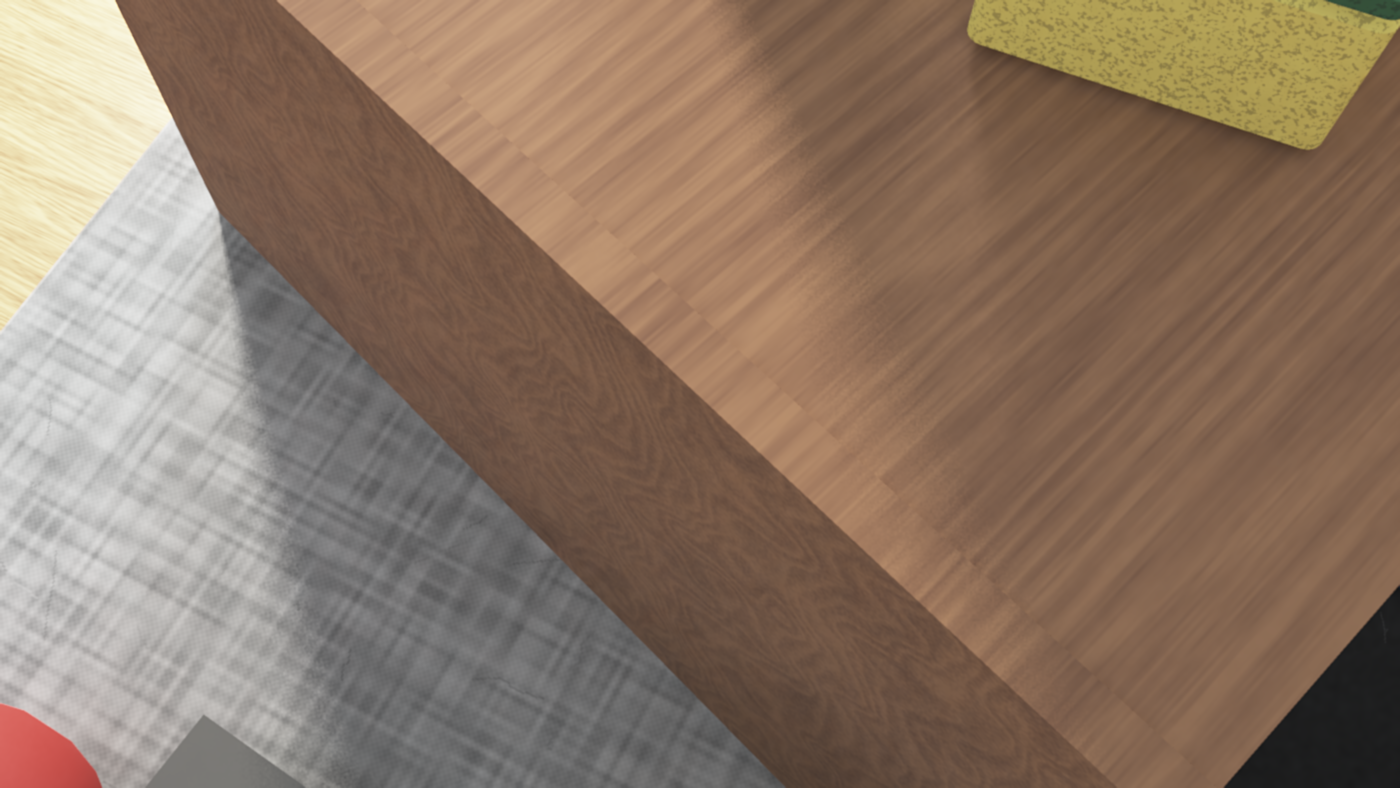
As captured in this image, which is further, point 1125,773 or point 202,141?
point 202,141

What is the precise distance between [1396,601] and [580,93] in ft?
0.840

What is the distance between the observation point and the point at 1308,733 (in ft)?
1.242

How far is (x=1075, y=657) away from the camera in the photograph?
0.725ft

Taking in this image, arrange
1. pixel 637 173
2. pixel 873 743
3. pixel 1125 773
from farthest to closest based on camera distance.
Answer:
pixel 873 743 > pixel 637 173 > pixel 1125 773

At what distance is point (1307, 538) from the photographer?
0.229 meters

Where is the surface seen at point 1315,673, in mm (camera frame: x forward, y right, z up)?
(221, 86, -39)

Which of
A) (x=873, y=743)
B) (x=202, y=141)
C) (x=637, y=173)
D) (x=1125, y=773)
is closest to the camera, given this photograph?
(x=1125, y=773)

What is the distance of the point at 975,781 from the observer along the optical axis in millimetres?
261

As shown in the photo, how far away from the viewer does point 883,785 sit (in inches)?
12.17

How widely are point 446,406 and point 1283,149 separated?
208mm

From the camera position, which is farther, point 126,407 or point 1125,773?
point 126,407

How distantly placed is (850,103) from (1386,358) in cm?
9.3

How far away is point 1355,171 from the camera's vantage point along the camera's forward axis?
0.256 metres

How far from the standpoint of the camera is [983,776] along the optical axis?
0.838 ft

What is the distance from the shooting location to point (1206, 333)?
0.797 feet

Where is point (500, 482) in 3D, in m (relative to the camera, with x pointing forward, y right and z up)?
(0.399, -0.051, -0.022)

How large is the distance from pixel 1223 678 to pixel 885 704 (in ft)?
0.218

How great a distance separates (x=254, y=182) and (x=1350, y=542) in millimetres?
264

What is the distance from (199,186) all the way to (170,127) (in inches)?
0.90

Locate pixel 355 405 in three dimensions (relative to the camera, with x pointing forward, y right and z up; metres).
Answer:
(0.424, -0.093, -0.003)

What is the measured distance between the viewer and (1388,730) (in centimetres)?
37.9
